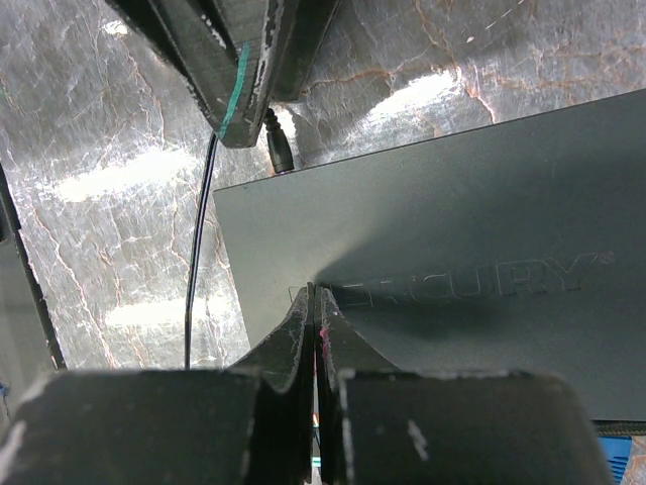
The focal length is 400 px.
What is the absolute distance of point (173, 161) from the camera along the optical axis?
195 millimetres

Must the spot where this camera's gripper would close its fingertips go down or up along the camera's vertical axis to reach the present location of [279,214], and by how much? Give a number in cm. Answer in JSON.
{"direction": "up", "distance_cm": 3.2}

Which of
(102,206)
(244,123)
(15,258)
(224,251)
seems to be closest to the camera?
(244,123)

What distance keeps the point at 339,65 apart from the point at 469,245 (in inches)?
3.44

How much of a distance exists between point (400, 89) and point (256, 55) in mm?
65

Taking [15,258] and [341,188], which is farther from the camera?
[15,258]

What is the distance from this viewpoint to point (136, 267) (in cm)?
21.9

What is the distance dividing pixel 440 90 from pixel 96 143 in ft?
0.583

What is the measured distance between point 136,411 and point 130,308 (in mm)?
218

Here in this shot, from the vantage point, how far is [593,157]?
11.3 centimetres

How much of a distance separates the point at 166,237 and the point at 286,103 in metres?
0.095

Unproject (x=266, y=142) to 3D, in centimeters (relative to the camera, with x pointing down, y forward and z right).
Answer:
(-4.5, 17.5, -2.4)

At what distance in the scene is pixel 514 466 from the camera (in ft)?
0.096

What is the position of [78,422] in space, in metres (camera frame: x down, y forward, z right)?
(0.014, 0.031, -0.019)

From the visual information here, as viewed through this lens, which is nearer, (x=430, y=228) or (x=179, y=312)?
(x=430, y=228)

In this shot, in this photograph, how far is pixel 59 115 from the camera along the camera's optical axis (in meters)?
0.216

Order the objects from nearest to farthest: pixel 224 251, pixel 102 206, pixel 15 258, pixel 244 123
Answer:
pixel 244 123 → pixel 224 251 → pixel 102 206 → pixel 15 258

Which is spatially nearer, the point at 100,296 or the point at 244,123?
the point at 244,123

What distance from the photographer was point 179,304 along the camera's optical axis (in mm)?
213

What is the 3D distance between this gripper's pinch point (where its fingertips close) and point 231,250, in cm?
4.2

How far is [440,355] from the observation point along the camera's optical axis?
14.1 cm

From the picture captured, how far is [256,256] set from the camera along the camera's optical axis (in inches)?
6.26

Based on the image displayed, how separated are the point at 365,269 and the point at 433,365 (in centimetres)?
4.2

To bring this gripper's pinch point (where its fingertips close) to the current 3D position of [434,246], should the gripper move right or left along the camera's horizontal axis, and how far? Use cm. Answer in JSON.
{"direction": "right", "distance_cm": 4.0}

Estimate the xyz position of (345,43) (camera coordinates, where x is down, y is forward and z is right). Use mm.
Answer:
(-79, 155, 10)

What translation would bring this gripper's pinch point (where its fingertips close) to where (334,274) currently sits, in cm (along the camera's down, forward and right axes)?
(-0.9, 0.0, 0.7)

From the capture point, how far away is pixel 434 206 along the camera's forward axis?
131 millimetres
